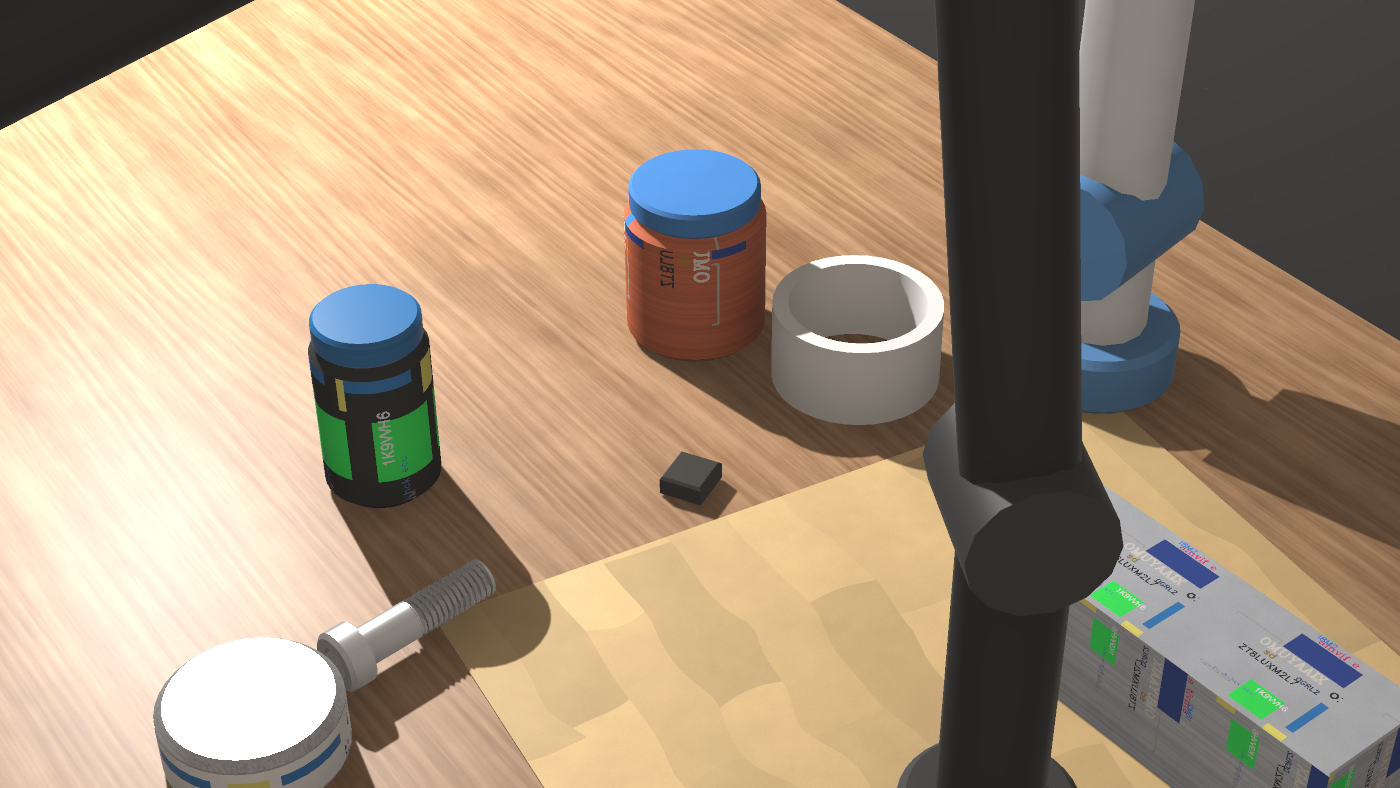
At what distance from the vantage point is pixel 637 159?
142.7 cm

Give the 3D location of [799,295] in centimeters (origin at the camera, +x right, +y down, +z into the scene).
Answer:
(5.5, -5.5, 123.6)

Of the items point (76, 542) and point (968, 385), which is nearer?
point (968, 385)

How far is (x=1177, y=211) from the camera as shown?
1165 mm

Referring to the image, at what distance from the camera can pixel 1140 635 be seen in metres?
0.969

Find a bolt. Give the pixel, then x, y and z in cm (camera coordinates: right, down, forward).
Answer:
[403,623], at (-13.9, 10.8, 104.8)

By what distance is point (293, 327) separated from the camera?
1281mm

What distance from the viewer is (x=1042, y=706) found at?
885 millimetres

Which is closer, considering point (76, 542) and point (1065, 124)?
point (1065, 124)

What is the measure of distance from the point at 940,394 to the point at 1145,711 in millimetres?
286

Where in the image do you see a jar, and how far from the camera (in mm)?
[695,255], 1201 mm

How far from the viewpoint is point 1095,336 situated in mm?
1198

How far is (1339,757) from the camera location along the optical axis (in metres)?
0.911

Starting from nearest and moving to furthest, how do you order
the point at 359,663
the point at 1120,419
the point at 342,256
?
the point at 359,663 → the point at 1120,419 → the point at 342,256

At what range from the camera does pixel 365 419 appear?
1.109 meters

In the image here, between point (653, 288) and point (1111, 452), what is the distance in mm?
263

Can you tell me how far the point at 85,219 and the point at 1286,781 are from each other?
2.665 ft

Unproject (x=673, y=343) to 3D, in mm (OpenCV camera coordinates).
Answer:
(-15, -28, 1239)

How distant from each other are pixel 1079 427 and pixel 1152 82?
0.346m
